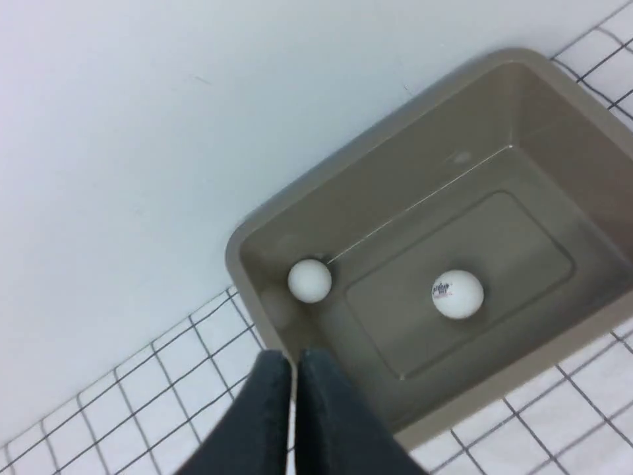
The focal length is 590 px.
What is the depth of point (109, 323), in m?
0.546
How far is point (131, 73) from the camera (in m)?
0.357
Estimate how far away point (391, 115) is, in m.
0.480
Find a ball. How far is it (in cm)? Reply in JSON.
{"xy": [457, 287], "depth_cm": 46.8}
